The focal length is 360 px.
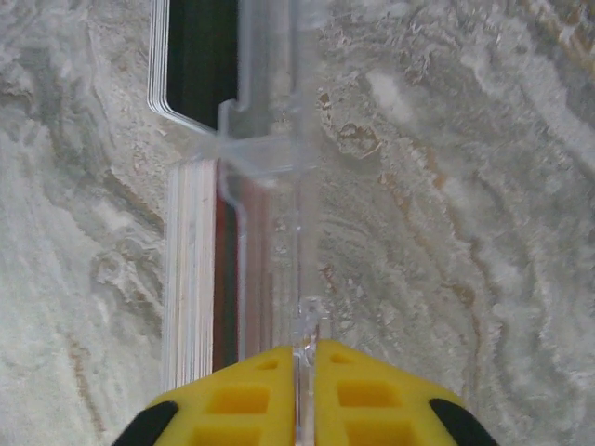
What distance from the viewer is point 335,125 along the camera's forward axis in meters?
0.187

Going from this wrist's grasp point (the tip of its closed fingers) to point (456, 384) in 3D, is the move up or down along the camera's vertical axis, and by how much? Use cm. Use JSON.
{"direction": "down", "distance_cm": 3.3}

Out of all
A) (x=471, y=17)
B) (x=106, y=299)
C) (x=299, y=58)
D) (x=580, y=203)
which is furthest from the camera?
(x=106, y=299)

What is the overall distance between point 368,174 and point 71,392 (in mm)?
249

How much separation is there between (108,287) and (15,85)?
0.702ft

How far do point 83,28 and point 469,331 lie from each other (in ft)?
1.111

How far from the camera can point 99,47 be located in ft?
0.889

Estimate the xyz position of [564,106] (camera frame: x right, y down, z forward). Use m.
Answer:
(0.108, -0.048, 0.146)

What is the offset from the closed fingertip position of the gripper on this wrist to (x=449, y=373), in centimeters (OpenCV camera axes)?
(6.3, 2.9, 6.1)

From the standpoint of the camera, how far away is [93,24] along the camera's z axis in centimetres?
27.7

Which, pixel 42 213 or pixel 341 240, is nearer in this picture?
pixel 341 240

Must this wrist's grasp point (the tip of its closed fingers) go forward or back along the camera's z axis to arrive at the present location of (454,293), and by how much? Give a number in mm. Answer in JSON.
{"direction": "forward", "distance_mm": 63}

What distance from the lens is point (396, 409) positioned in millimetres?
61

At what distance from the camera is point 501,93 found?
15.6cm

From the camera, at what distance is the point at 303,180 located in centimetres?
19.1

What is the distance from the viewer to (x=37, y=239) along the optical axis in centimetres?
28.1

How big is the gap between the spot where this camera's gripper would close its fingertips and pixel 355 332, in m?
0.085

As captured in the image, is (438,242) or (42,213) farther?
(42,213)

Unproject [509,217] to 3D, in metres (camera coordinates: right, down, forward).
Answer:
(0.088, -0.002, 0.150)

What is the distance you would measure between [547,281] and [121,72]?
28.6cm

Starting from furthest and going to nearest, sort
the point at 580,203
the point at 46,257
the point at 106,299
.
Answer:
the point at 46,257 → the point at 106,299 → the point at 580,203

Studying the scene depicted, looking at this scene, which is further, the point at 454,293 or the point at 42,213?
the point at 42,213

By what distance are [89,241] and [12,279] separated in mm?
95

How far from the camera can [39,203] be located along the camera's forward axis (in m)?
0.284

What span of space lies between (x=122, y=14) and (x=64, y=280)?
0.655ft

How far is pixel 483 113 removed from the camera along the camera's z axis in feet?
0.518

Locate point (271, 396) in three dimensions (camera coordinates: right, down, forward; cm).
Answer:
(-0.5, 3.2, 6.6)
